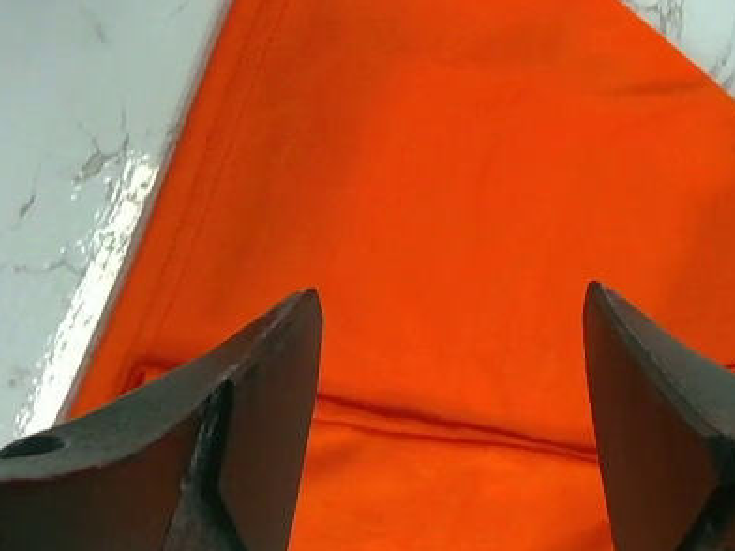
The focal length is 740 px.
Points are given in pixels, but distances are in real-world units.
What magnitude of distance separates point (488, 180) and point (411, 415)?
0.111 m

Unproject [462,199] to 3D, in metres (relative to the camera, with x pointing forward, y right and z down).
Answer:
(0.308, 0.040, -0.032)

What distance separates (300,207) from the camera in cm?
26.6

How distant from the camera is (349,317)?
0.298m

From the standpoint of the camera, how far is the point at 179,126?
0.237 m

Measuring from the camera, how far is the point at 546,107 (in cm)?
31.4

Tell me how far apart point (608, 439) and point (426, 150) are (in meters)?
0.184

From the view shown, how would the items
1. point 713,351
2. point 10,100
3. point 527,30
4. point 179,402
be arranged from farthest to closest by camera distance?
point 713,351
point 527,30
point 10,100
point 179,402

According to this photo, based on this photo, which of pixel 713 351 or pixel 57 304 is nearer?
pixel 57 304

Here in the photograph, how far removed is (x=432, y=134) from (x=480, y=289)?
82 mm

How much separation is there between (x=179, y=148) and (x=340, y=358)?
0.110 m

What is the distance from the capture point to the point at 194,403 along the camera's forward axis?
0.300 feet

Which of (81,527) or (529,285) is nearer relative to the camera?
(81,527)

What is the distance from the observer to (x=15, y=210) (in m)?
0.222

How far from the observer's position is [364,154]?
27.3 centimetres

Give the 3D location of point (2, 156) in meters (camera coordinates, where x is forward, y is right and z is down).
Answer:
(0.215, -0.101, -0.034)

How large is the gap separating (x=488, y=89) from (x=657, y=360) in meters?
0.214

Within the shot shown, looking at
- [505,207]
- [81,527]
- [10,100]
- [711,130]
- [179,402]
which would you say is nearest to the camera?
[81,527]

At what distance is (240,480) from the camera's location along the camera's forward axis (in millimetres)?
98

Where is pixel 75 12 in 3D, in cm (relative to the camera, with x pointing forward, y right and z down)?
(21.0, -8.1, -7.4)

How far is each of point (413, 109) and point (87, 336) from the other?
0.137 metres

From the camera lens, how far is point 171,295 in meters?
0.253

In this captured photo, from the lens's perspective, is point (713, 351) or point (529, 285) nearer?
point (529, 285)
